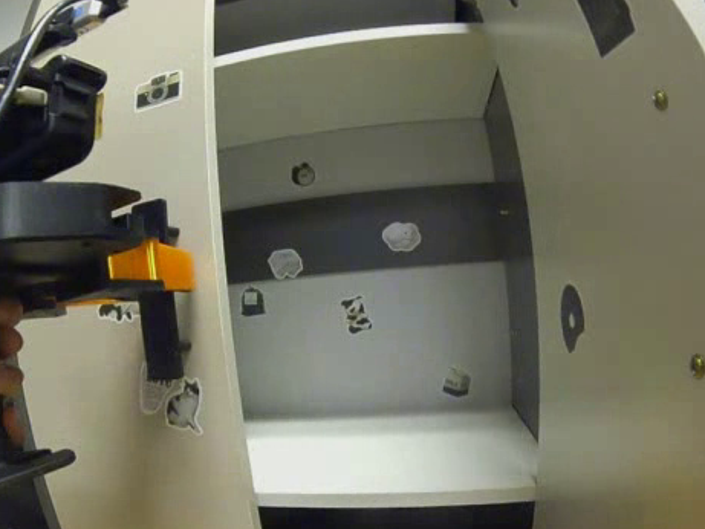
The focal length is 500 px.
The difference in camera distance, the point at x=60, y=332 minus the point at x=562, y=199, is 0.122 m.
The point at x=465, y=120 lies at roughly 0.652 m from the camera.
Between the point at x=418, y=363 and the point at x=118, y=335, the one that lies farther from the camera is the point at x=418, y=363.
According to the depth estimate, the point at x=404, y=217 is 0.654 m from the camera.
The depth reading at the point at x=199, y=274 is 0.367 m.
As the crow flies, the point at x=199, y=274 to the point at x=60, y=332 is 0.161 m.
